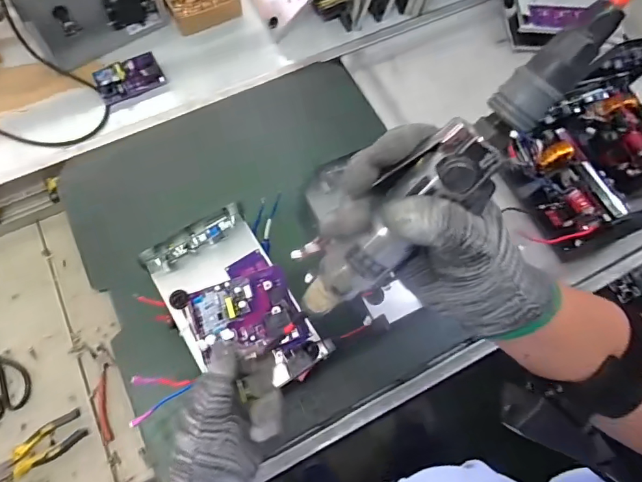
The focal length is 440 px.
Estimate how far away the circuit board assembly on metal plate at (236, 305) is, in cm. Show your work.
Opposite edges: (181, 231), (286, 386)
True span across the line of sight: about 24.2 cm
Apparent span = sqrt((286 - 181)^2 + (386 - 231)^2) = 187 px
Distance = focal length * true span / apparent span = 440 * 24.2 / 187 = 56.9 cm
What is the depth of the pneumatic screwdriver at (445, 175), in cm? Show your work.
Opposite edges: (311, 207), (624, 13)
True span across the line of sight: about 23.2 cm
Apparent span = sqrt((624 - 311)^2 + (207 - 13)^2) = 368 px
Distance = focal length * true span / apparent span = 440 * 23.2 / 368 = 27.7 cm
